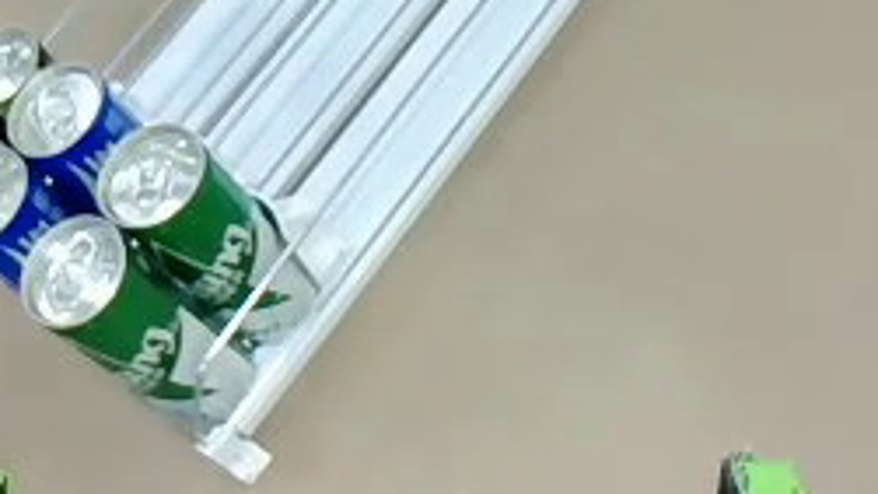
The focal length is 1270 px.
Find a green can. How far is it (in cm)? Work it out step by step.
Location: (211, 236)
Edges: (165, 276), (246, 194)
Apparent size = sqrt((246 - 165)^2 + (276 - 194)^2) = 115 px
Real size ≈ 5.1 cm
Depth = focal length * real size / apparent size = 1270 * 5.1 / 115 = 56.3 cm
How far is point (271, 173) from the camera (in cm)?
69.0
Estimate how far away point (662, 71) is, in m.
0.650
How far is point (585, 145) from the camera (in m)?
0.642
